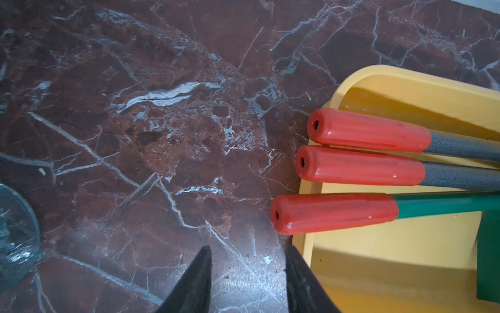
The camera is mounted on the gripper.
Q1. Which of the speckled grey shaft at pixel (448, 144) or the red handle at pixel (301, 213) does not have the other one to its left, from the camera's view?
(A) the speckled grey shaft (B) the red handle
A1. B

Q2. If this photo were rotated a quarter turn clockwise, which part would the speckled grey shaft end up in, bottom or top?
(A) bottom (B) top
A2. A

